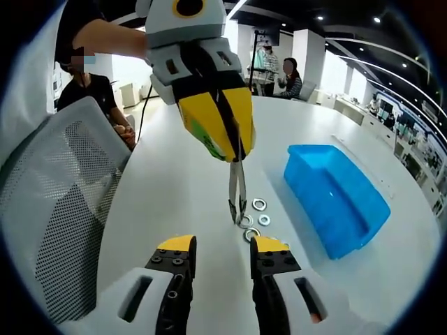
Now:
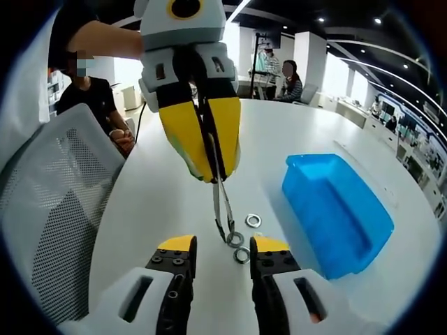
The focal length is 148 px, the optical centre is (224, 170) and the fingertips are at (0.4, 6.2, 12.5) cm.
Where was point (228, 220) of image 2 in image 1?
[240, 200]
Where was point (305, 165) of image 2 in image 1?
[305, 154]
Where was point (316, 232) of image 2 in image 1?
[317, 215]
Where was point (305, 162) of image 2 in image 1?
[305, 151]
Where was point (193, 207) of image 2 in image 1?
[200, 196]
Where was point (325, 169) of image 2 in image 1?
[324, 159]
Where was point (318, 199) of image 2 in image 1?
[317, 186]
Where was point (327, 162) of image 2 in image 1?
[326, 152]
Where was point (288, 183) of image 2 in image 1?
[289, 171]
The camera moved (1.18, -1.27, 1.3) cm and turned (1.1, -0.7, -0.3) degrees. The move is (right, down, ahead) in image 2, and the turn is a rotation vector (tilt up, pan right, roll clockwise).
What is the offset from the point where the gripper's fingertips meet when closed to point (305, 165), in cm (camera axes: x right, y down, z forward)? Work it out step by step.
In image 1: (305, 154)
Lens distortion: too large to triangulate
Depth by eye ≈ 19.4 cm
Right of the camera ≈ 11.9 cm
Down from the camera ≈ -0.7 cm
From the fingertips = (right, down, depth) − fingertips = (11.9, -0.7, 19.4) − (0.4, 6.2, 12.5) = (11.5, -6.9, 6.9) cm
Between the fingers? no
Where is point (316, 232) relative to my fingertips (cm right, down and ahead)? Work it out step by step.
In image 1: (317, 215)
Lens distortion: too large to triangulate
Depth by eye ≈ 13.1 cm
Right of the camera ≈ 10.3 cm
Down from the camera ≈ 6.9 cm
From the fingertips = (right, down, depth) − fingertips = (10.3, 6.9, 13.1) − (0.4, 6.2, 12.5) = (9.9, 0.7, 0.6) cm
Between the fingers? no
